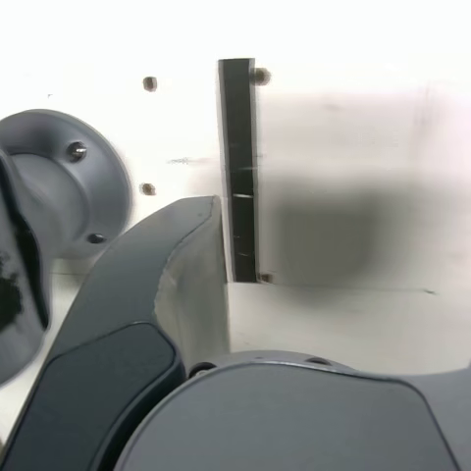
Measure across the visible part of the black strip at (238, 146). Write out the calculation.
Real span ≈ 14.8 cm
Endpoints: (237, 59), (240, 282)
Span in pixels = √((240 - 237)² + (282 - 59)²) = 223 px
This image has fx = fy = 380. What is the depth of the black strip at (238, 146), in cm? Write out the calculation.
Distance = focal length × real span / span in pixels = 380 × 14.8 / 223 = 25.2 cm
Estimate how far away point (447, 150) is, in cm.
21.4
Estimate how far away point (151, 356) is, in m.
0.07
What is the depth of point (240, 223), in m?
0.26
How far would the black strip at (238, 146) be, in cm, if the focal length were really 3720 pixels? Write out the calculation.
Distance = focal length × real span / span in pixels = 3720 × 14.8 / 223 = 246.9 cm
